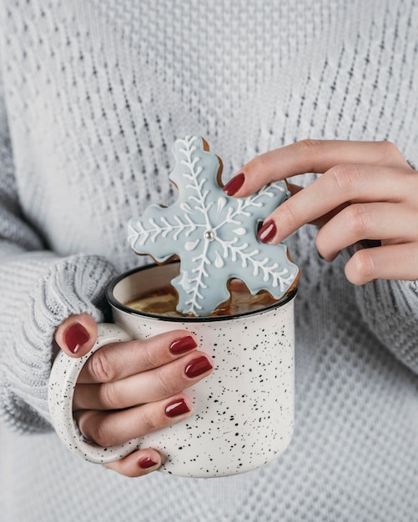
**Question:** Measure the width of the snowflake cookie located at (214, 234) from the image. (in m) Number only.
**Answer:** 0.087

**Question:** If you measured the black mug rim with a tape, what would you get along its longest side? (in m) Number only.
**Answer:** 0.085

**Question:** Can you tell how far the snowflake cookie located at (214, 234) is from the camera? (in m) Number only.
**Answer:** 0.430

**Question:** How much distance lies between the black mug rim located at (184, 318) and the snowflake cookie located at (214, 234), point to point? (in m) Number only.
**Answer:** 0.050

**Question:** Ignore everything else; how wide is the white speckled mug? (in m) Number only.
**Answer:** 0.098

